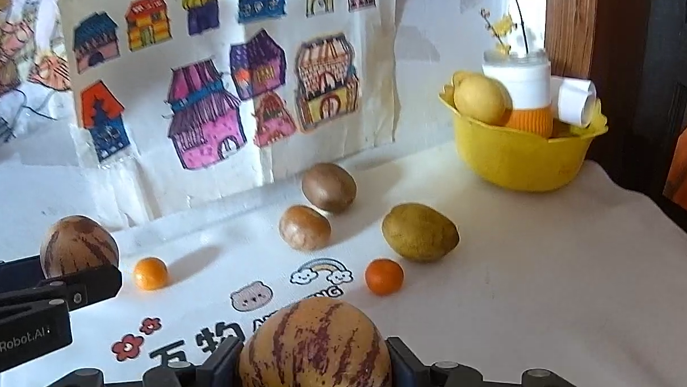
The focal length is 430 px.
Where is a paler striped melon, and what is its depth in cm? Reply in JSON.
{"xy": [313, 375], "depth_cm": 10.9}
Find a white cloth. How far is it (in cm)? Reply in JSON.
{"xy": [578, 280], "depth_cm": 35.6}
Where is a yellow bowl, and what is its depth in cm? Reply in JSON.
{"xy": [514, 159], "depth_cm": 42.7}
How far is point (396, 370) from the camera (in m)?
0.12
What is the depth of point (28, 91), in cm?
31.5
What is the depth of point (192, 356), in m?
0.34
